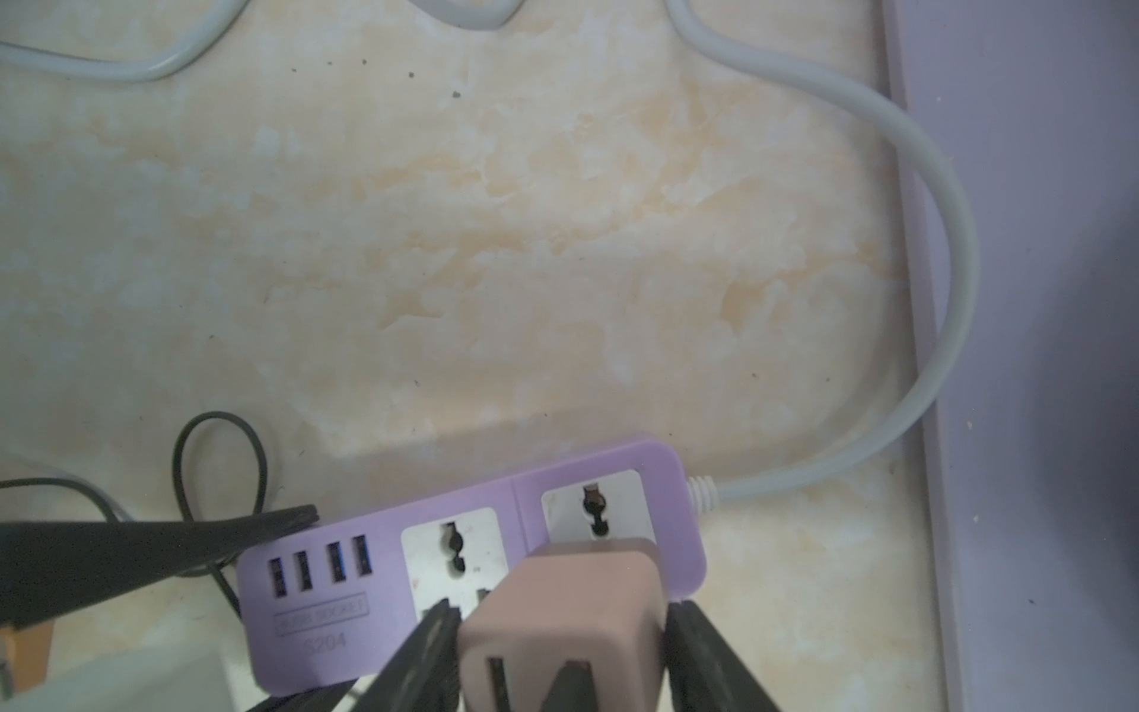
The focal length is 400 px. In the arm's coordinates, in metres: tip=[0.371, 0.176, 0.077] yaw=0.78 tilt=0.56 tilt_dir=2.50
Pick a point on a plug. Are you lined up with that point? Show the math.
Plug: at (573, 585)
Where the gripper would land: (566, 594)
Offset right in the picture ≈ 0.002 m
Offset up in the picture ≈ 0.005 m
Picture right, in the arm's axes = (cos(yaw), sin(yaw)) = (cos(0.78), sin(0.78)) = (0.711, 0.703)
Picture up, in the arm's axes = (-sin(yaw), cos(yaw)) = (-0.703, 0.711)
Move = offset right × picture right + offset up × picture up = 0.002 × (0.711, 0.703) + 0.005 × (-0.703, 0.711) = (-0.002, 0.005) m
New position = tip + move = (0.371, 0.176) + (-0.002, 0.005) = (0.369, 0.181) m
Length of the move = √((-0.002)² + 0.005²) = 0.005 m
Lined up (within 0.02 m)? 0.005 < 0.02, so yes
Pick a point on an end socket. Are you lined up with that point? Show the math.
End socket: at (595, 505)
Where the gripper would land: (566, 594)
Offset right in the picture ≈ 0.006 m
Offset up in the picture ≈ 0.013 m
Picture right, in the arm's axes = (cos(yaw), sin(yaw)) = (cos(0.78), sin(0.78)) = (0.711, 0.703)
Picture up, in the arm's axes = (-sin(yaw), cos(yaw)) = (-0.703, 0.711)
Move = offset right × picture right + offset up × picture up = 0.006 × (0.711, 0.703) + 0.013 × (-0.703, 0.711) = (-0.005, 0.013) m
New position = tip + move = (0.371, 0.176) + (-0.005, 0.013) = (0.366, 0.189) m
Length of the move = √((-0.005)² + 0.013²) = 0.014 m
Lined up (within 0.02 m)? 0.014 < 0.02, so yes
